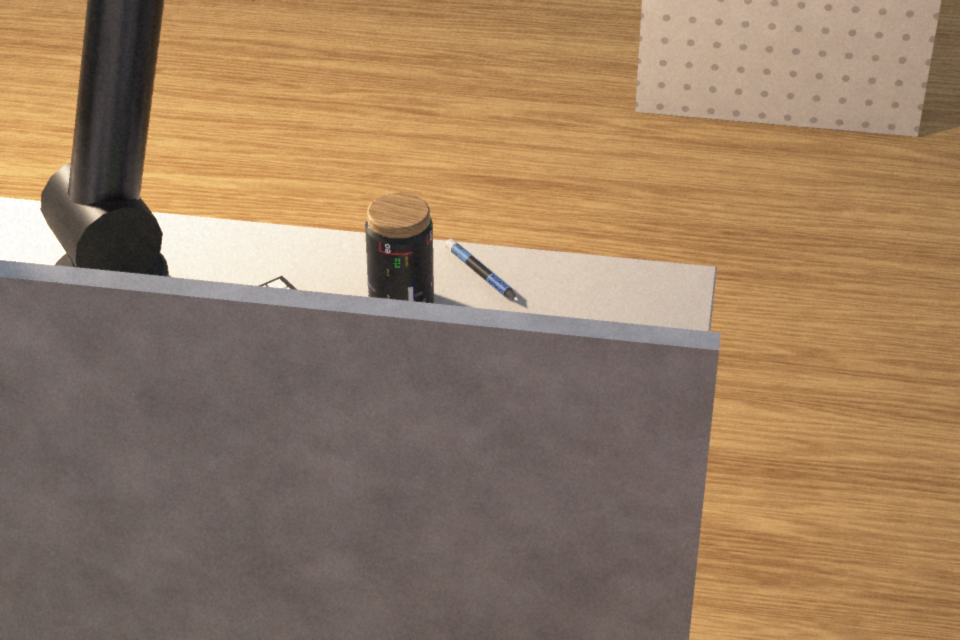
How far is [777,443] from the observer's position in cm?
299.4

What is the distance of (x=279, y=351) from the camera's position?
1416 mm

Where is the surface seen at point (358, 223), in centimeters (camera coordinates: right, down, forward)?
(-21.8, -17.3, 344.4)

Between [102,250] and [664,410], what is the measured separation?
2.910 ft

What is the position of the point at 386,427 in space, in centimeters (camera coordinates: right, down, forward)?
(-7.1, 8.1, 144.7)

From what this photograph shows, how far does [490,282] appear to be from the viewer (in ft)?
7.205

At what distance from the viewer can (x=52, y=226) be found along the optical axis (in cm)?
211.5

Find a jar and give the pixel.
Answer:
[400, 248]

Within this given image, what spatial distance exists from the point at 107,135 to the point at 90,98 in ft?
0.141

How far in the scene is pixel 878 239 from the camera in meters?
3.408

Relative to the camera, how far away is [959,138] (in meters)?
3.659

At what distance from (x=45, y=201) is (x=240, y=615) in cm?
69.7

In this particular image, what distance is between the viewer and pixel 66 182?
2108 millimetres

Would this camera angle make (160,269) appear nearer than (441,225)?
Yes

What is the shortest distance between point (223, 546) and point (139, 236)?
0.623m

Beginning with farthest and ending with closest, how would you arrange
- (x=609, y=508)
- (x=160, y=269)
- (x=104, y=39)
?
(x=160, y=269) > (x=104, y=39) > (x=609, y=508)

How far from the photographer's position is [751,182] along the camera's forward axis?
11.629 ft

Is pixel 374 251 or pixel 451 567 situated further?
pixel 374 251
